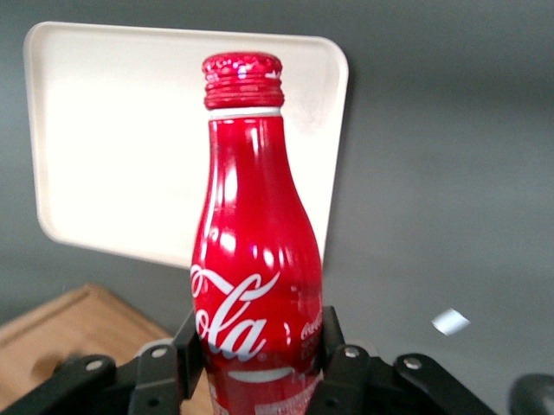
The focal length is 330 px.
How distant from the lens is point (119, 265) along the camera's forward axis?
0.428 metres

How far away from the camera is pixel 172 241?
40.2cm

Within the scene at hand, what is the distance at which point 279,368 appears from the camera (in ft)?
0.393

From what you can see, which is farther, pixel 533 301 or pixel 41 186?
pixel 41 186

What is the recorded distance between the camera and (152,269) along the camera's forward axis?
1.370 feet

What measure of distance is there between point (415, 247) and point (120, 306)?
0.371 m

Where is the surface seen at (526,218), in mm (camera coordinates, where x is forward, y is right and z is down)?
(317, 236, 10)

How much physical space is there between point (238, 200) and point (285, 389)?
0.073 metres

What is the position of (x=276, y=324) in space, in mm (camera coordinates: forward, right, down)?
(115, -1, 40)

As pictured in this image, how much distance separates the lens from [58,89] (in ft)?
1.310

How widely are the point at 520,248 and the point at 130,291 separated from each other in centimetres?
44.9

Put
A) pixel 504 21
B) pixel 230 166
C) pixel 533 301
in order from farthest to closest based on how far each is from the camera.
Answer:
pixel 533 301 → pixel 504 21 → pixel 230 166

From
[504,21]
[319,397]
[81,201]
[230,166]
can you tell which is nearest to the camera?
[319,397]

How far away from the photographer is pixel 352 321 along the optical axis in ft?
1.227

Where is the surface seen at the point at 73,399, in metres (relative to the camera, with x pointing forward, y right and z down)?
(0.089, -0.056, 0.051)

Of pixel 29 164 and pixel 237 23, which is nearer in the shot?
pixel 237 23

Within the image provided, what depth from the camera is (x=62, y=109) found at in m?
0.403

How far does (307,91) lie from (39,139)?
0.345 metres

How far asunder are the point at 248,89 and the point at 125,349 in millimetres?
377

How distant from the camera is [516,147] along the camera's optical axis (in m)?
0.309

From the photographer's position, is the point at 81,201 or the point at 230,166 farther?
the point at 81,201

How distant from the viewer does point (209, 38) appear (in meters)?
0.348

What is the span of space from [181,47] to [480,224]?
1.181 feet
